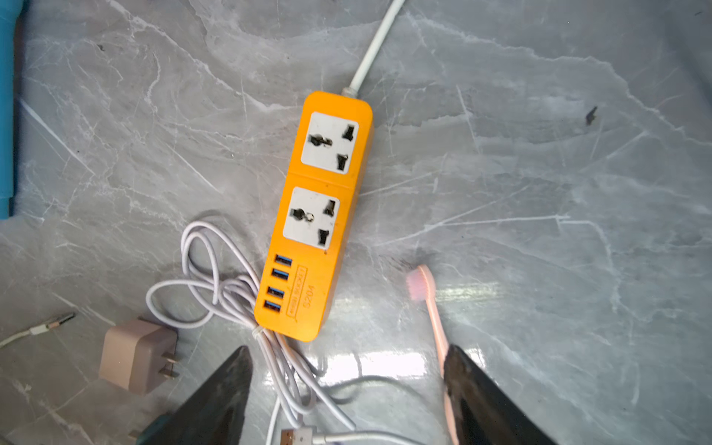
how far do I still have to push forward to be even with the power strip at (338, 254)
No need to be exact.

3 inches.

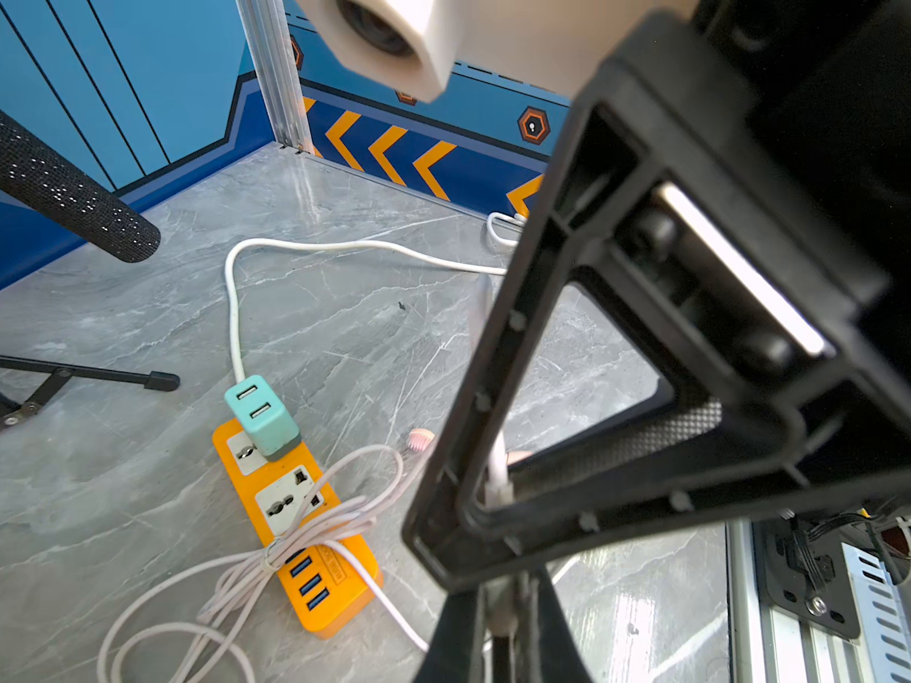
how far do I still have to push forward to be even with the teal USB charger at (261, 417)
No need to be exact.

5 inches.

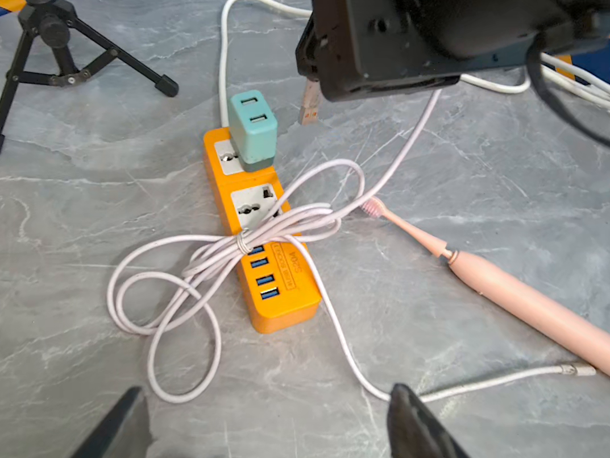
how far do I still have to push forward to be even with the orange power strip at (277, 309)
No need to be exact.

5 inches.

